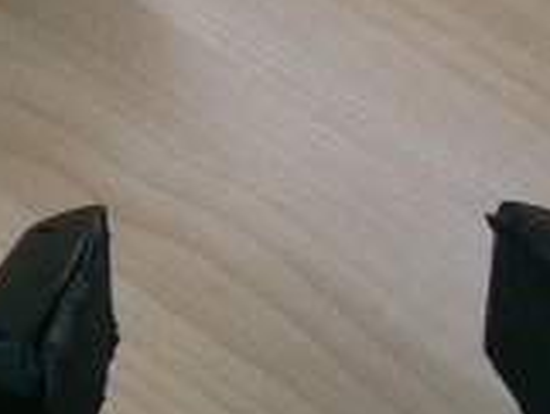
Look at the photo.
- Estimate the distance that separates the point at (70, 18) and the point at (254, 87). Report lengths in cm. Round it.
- ~7 cm
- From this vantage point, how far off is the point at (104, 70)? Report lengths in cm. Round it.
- 25 cm from the camera.
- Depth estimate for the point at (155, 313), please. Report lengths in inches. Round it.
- That's 9 in.
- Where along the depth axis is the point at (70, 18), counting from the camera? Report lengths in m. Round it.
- About 0.26 m.
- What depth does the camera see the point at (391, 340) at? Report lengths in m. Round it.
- 0.22 m from the camera.
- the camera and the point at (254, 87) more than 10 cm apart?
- yes
